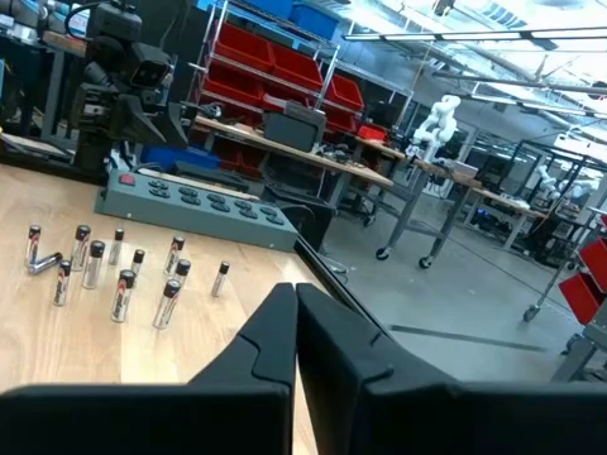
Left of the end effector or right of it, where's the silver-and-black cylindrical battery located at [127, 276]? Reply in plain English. To center on the silver-and-black cylindrical battery located at [127, 276], the arm must translate left.
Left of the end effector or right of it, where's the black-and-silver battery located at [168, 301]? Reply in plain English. To center on the black-and-silver battery located at [168, 301], the arm must translate left.
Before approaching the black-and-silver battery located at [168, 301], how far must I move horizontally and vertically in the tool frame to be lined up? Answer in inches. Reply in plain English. To center the black-and-silver battery located at [168, 301] on the tool axis, the gripper moves 3.6 in left and 5.7 in down.
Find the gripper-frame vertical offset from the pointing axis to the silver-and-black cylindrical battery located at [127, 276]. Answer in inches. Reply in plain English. For the arm to point straight at the silver-and-black cylindrical battery located at [127, 276], its up/down shift in the gripper's frame is 4.5 in down.
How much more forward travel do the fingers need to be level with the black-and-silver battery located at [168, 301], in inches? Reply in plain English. The gripper's remaining advance to be level with the black-and-silver battery located at [168, 301] is 9.6 in.
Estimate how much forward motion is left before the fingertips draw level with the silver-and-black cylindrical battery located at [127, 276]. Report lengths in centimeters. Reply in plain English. Along the gripper's pointing direction, the silver-and-black cylindrical battery located at [127, 276] lies ahead of the fingertips by 23.9 cm.
